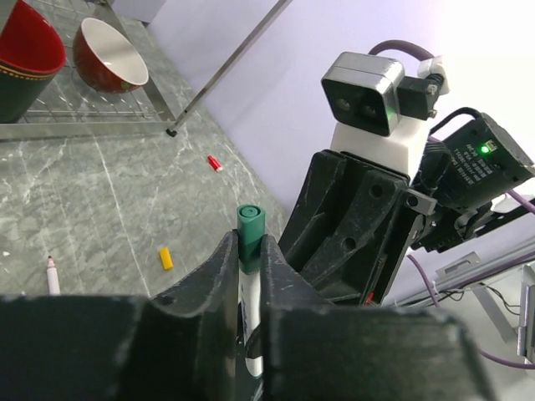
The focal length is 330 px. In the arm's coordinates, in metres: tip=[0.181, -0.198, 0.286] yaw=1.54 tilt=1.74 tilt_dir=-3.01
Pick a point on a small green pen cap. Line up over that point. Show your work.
Small green pen cap: pixel (252, 216)
Going straight down, the gripper lands: below the image
Gap right in the image ~ -0.012 m
Gap up in the image ~ -0.003 m
Image right, in the arm's axes = (cos(yaw), sin(yaw)) = (cos(1.54), sin(1.54)) = (0.031, 1.000)
Image up, in the arm's axes = (-sin(yaw), cos(yaw)) = (-1.000, 0.031)
Move = gap right * image right + gap up * image up = -0.012 * (0.031, 1.000) + (-0.003) * (-1.000, 0.031) = (0.003, -0.012) m
Goal = tip + move = (0.181, -0.198) + (0.003, -0.012) = (0.184, -0.210) m
Distance to move = sqrt(0.003**2 + (-0.012)**2) = 0.012 m
Lined up before moving (within 0.02 m)? 0.012 < 0.02, so yes
